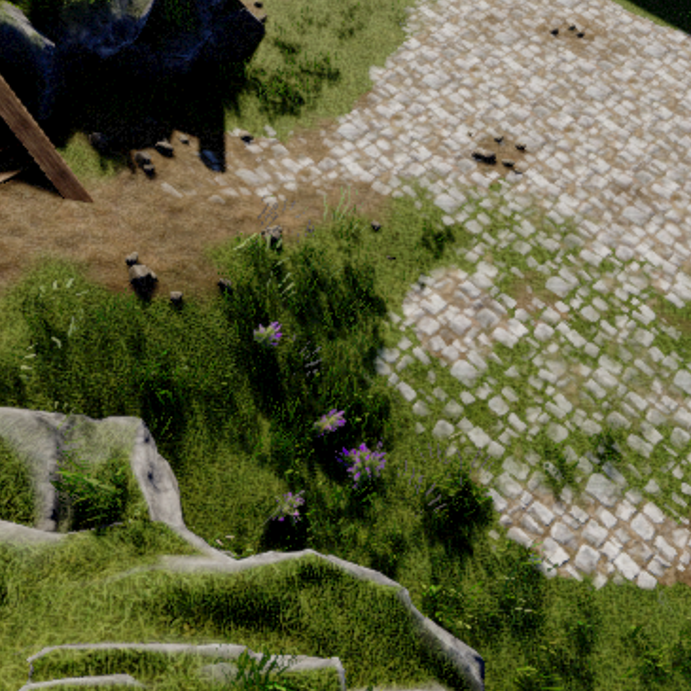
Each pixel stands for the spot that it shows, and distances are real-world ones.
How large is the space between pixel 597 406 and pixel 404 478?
11.7ft

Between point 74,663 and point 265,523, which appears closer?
point 74,663

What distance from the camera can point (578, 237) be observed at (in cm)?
1206

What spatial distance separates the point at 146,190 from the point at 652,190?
33.6 ft

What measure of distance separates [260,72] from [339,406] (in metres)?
8.54

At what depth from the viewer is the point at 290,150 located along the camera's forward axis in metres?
12.7

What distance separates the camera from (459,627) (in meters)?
8.04

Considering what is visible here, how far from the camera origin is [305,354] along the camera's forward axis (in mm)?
10013

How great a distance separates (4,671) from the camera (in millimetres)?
5335

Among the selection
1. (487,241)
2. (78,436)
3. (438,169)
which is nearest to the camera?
(78,436)

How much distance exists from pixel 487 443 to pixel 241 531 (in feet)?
13.1

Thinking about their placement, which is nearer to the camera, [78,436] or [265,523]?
[78,436]

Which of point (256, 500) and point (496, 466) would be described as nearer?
point (256, 500)

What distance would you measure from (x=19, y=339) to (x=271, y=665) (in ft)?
17.5

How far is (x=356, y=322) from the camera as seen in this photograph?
10570 millimetres

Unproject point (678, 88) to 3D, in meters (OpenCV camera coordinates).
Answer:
(8.18, -6.29, 15.00)

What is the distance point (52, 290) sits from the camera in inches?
333

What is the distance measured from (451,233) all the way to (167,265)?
18.0 ft

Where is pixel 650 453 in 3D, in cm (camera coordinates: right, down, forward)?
(489, 175, 963)

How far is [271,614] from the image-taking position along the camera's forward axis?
6257mm

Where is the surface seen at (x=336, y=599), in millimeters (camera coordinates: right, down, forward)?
(-100, 2761, 6488)

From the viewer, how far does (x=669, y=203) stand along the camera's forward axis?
12770 mm

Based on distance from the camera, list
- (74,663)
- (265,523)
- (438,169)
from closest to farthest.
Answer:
(74,663) < (265,523) < (438,169)
